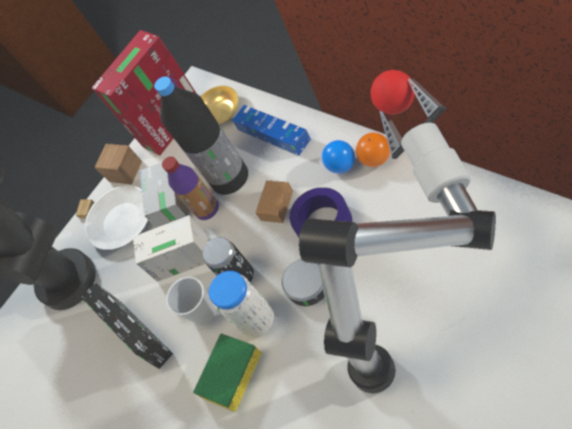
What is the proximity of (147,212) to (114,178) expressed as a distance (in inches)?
7.30

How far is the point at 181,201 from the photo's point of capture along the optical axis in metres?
1.39

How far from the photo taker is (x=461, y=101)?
170.1cm

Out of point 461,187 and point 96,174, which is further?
point 96,174

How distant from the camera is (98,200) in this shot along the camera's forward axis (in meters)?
1.48

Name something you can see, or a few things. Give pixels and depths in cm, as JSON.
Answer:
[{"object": "bottle", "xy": [201, 138], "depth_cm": 124.4}, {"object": "jar", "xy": [226, 258], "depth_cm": 118.6}]

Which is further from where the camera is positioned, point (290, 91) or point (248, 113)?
point (290, 91)

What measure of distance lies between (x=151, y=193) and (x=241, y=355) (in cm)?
41.5

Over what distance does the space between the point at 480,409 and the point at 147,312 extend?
65.2cm

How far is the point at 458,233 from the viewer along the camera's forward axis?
955 mm

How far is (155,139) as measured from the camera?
148.6 centimetres

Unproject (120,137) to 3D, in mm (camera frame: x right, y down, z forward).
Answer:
(-652, -304, 2616)

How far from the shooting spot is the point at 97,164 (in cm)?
147.7

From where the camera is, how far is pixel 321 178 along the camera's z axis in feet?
4.42

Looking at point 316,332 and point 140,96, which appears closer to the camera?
point 316,332

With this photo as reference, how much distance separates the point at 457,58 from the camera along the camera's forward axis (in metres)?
1.56

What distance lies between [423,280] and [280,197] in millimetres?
325

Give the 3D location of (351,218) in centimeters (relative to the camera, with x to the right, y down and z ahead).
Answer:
(12.5, 0.8, 126.8)
